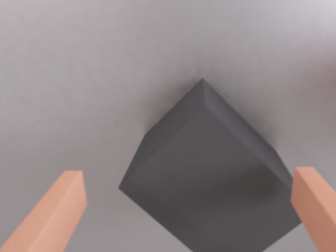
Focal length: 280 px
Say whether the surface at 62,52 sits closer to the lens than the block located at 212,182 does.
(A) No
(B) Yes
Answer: A
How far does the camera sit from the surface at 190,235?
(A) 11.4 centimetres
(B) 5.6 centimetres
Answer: A
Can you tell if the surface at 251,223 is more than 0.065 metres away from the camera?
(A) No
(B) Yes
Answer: B
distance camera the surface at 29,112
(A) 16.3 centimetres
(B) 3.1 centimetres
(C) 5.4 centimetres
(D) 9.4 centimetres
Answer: A
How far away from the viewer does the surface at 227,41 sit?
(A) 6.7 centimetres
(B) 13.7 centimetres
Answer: B
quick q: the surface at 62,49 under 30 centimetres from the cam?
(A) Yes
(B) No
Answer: A
